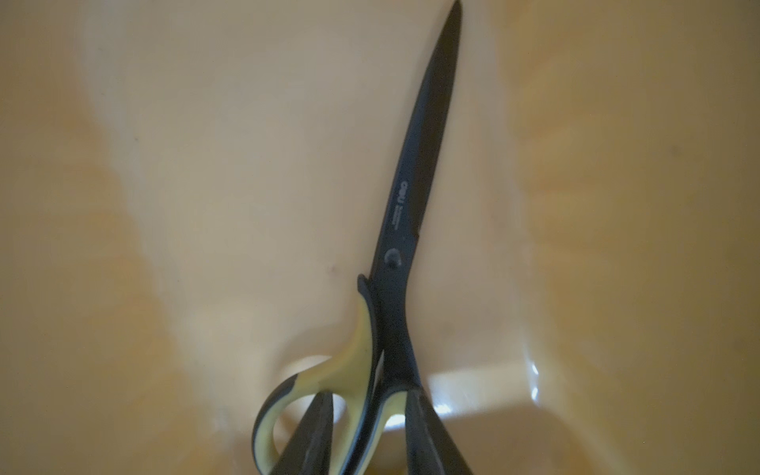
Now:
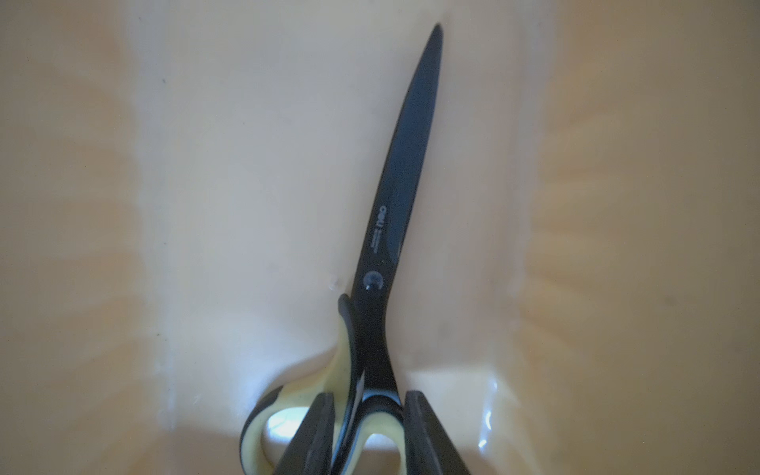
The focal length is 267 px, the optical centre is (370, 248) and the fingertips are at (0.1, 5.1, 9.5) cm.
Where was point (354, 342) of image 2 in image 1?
[375, 322]
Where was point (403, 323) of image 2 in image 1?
[424, 300]
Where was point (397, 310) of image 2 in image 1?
[417, 288]
